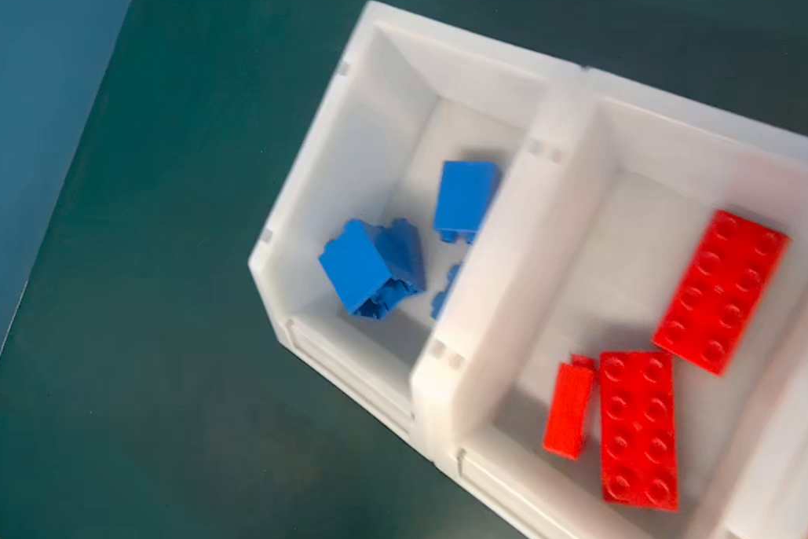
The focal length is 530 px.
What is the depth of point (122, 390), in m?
0.41
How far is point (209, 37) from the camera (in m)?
0.43
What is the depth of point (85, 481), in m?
0.42
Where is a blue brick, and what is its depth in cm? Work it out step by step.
Location: (469, 179)
Opposite edges: (459, 236), (473, 161)
Span in pixels = √((473 - 459)² + (236 - 161)²) = 76 px
Real span ≈ 4.2 cm
Depth = focal length × real span / span in pixels = 530 × 4.2 / 76 = 29.3 cm
